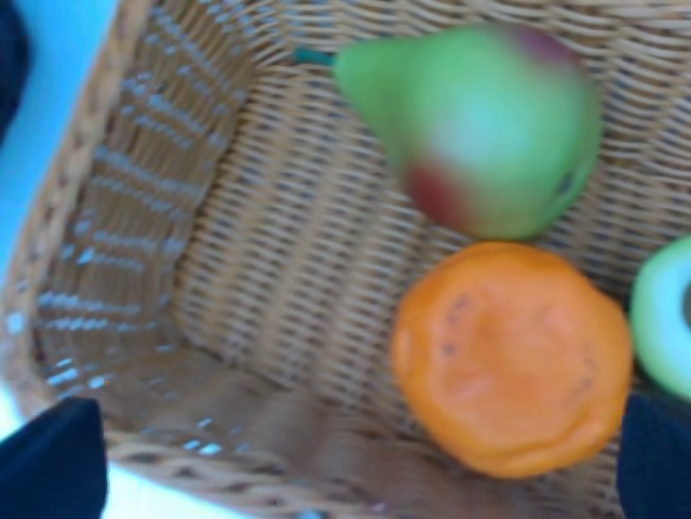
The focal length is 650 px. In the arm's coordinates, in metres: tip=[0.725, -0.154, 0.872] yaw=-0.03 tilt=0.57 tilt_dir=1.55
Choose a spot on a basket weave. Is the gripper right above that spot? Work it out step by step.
Basket weave: pixel (219, 253)
Spot straight below the gripper: (357, 406)
Offset right in the picture ≈ -0.054 m
Offset up in the picture ≈ 0.057 m
Picture right, in the arm's axes = (cos(yaw), sin(yaw)) = (cos(-0.03), sin(-0.03)) = (1.000, -0.030)
Picture up, in the arm's axes = (-sin(yaw), cos(yaw)) = (0.030, 1.000)
Move = offset right × picture right + offset up × picture up = -0.054 × (1.000, -0.030) + 0.057 × (0.030, 1.000) = (-0.052, 0.059) m
Target = tip + move = (0.725, -0.154) + (-0.052, 0.059) = (0.673, -0.095) m
Length of the move = √((-0.052)² + 0.059²) = 0.079 m
Lined up (within 0.02 m)? 0.079 ≥ 0.02, so no
